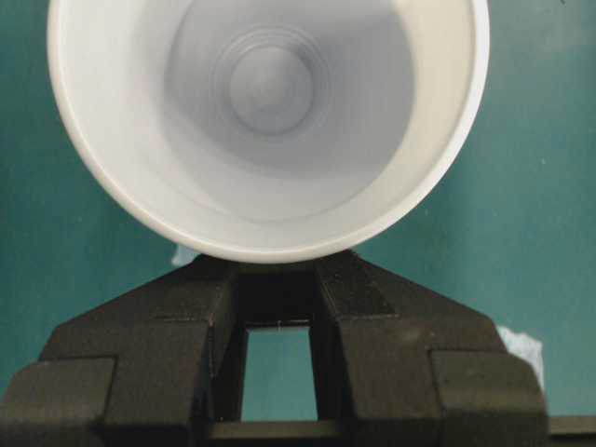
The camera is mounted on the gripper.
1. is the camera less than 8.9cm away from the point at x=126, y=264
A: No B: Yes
A
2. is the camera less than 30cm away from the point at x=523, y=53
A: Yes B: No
A
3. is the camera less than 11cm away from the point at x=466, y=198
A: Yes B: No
B
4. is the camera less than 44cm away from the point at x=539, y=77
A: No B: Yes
B
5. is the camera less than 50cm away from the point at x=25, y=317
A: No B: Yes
B
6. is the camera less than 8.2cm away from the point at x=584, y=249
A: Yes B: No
B
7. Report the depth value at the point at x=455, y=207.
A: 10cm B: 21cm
B
